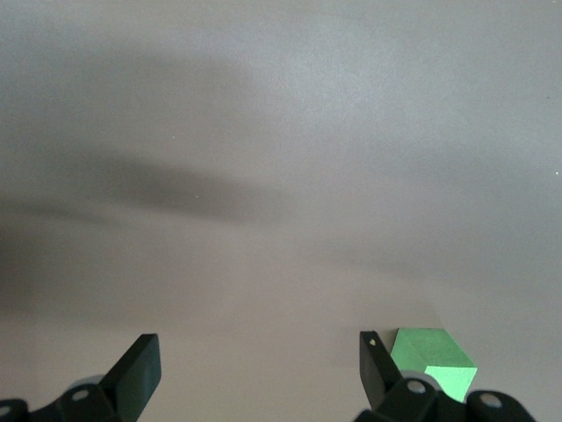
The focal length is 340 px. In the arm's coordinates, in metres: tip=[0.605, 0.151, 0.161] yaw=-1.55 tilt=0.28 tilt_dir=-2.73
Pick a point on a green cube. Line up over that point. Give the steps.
Green cube: pixel (428, 351)
Going straight down, the gripper lands at: (250, 213)
Offset right in the picture ~ 0.183 m
Offset up in the picture ~ -0.158 m
Picture right, in the arm's axes = (cos(yaw), sin(yaw)) = (cos(-1.55), sin(-1.55)) = (0.021, -1.000)
Picture up, in the arm's axes = (-sin(yaw), cos(yaw)) = (1.000, 0.021)
Move = offset right * picture right + offset up * picture up = 0.183 * (0.021, -1.000) + (-0.158) * (1.000, 0.021) = (-0.154, -0.186) m
Target = tip + move = (0.605, 0.151) + (-0.154, -0.186) = (0.451, -0.035) m
Distance to move = sqrt((-0.154)**2 + (-0.186)**2) = 0.241 m
Lined up already (within 0.02 m)? 0.241 >= 0.02, so no
